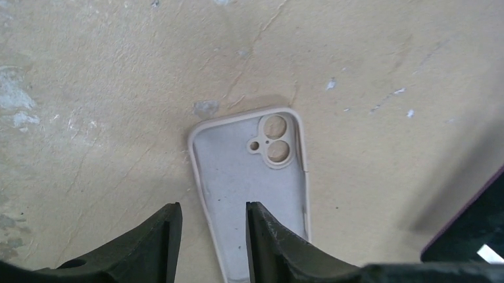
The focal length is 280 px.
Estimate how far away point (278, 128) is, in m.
0.194
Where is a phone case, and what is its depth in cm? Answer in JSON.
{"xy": [241, 176], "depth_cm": 20.3}
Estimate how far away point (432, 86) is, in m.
0.201
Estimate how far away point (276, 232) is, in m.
0.099
